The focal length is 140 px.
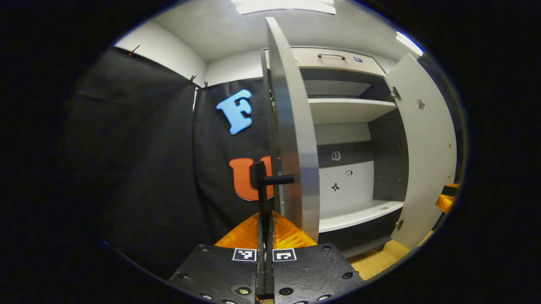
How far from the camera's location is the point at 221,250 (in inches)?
2.38

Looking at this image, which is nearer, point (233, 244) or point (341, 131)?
point (233, 244)

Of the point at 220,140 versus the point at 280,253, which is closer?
the point at 280,253

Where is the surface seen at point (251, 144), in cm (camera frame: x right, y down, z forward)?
(-11.6, -7.0, 85.0)

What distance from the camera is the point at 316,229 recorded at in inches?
4.18

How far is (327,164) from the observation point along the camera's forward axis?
637 millimetres

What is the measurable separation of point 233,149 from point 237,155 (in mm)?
55

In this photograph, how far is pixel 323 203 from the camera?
636mm

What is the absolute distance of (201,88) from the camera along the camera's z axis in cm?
87.5

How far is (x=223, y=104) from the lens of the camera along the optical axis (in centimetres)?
87.2

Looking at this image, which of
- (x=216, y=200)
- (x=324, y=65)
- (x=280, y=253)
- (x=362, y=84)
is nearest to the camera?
(x=280, y=253)

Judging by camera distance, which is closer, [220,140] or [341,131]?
[341,131]

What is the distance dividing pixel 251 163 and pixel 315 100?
59.6 cm

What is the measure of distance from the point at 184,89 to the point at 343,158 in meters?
1.090

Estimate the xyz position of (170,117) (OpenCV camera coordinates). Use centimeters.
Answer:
(-55.6, -23.0, 57.7)

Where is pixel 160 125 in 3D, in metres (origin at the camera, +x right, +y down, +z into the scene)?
(-0.561, -0.165, 0.513)

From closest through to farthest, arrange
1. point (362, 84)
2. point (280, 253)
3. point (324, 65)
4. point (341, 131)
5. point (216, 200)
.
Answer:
point (280, 253)
point (324, 65)
point (362, 84)
point (341, 131)
point (216, 200)

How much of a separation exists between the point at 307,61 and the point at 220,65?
5.864 ft

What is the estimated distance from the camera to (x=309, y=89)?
1.757 ft

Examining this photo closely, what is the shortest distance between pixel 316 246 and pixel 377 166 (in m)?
0.726

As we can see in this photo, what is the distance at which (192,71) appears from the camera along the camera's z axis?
4.005 feet

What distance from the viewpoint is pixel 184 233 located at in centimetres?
49.8

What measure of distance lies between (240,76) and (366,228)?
203.1 centimetres
